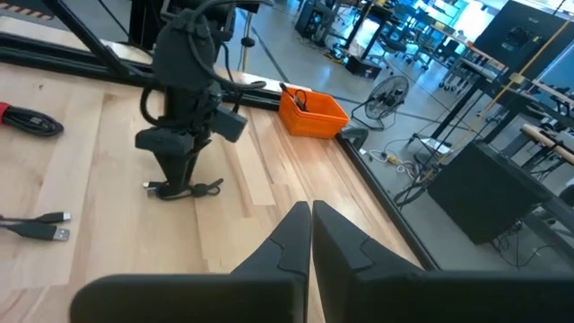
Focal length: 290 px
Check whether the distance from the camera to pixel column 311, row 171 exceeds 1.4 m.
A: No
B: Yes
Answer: A
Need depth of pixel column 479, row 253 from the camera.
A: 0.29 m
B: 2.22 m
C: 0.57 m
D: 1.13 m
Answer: B
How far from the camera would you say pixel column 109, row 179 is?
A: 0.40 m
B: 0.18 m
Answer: A
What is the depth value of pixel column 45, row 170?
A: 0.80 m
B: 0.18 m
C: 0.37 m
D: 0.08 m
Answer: C
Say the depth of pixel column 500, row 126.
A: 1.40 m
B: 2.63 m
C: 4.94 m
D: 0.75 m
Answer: B
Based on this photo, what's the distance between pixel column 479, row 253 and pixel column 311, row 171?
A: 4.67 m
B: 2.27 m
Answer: B
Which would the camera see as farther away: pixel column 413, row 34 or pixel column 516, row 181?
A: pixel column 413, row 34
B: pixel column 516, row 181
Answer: A
